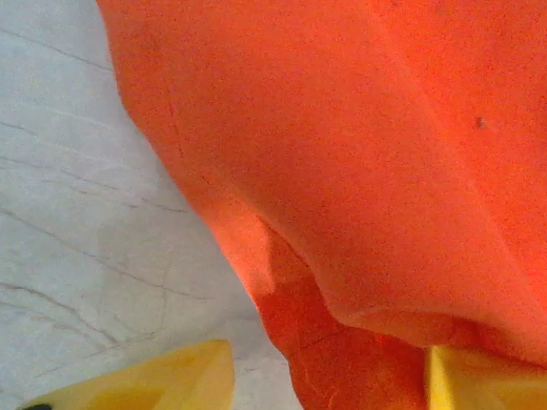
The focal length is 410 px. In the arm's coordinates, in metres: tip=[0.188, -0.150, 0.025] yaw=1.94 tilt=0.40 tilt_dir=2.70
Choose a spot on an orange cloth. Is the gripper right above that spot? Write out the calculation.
Orange cloth: pixel (290, 81)
Where the gripper would land: (328, 362)
Error right in the picture ≈ -0.008 m
Error up in the picture ≈ 0.059 m
Picture right, in the arm's axes = (cos(yaw), sin(yaw)) = (cos(1.94), sin(1.94)) = (-0.361, 0.933)
Picture up, in the arm's axes = (-sin(yaw), cos(yaw)) = (-0.933, -0.361)
Move = error right × picture right + error up × picture up = -0.008 × (-0.361, 0.933) + 0.059 × (-0.933, -0.361) = (-0.052, -0.029) m
New position = tip + move = (0.188, -0.150) + (-0.052, -0.029) = (0.136, -0.179) m
Length of the move = √((-0.052)² + (-0.029)²) = 0.060 m
Lined up (within 0.02 m)? 0.060 ≥ 0.02, so no
